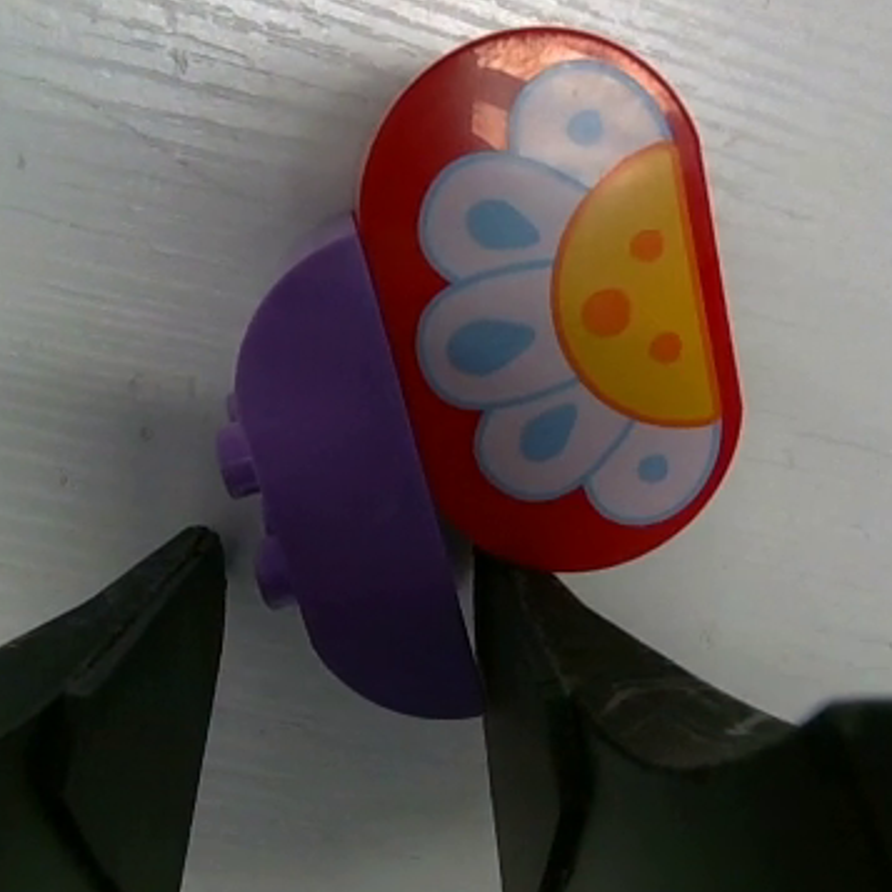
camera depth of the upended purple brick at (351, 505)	12.0 cm
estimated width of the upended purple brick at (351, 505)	2.1 cm
